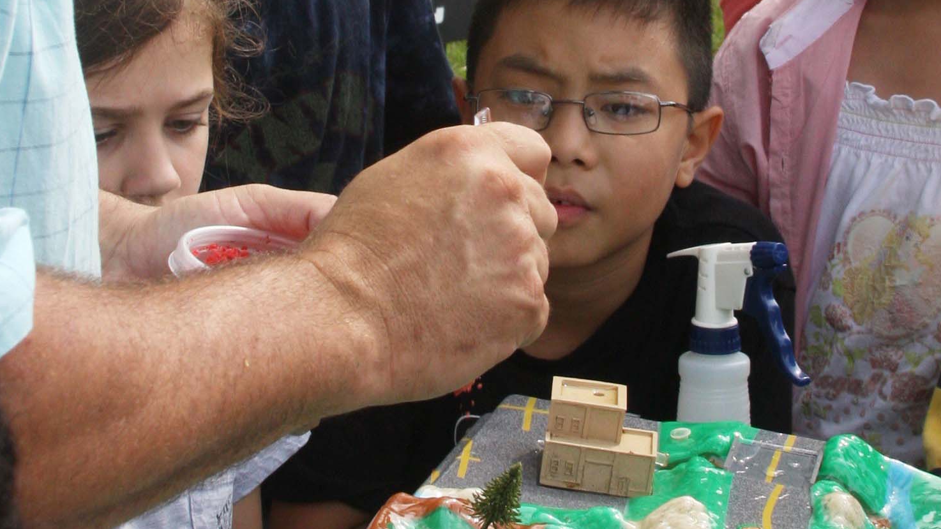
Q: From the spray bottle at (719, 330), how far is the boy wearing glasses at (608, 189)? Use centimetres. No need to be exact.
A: About 20 cm.
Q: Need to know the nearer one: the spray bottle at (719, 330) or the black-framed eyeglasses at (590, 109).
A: The spray bottle.
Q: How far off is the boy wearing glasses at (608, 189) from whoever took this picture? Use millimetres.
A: About 1566 mm.
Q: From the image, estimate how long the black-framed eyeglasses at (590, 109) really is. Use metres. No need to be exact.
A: About 0.14 m.
